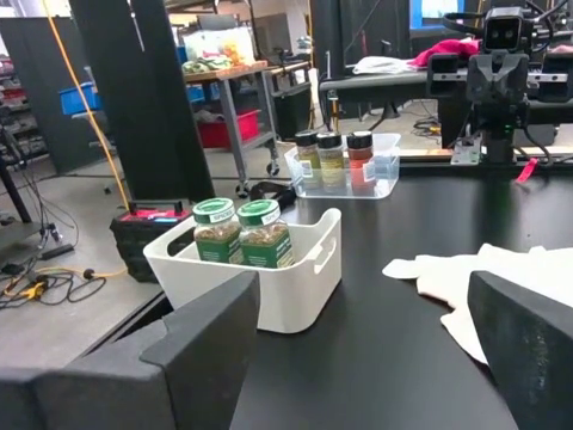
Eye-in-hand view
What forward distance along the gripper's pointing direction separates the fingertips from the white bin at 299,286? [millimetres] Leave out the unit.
221
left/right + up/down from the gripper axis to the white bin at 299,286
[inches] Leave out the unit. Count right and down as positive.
-1.6, 5.0
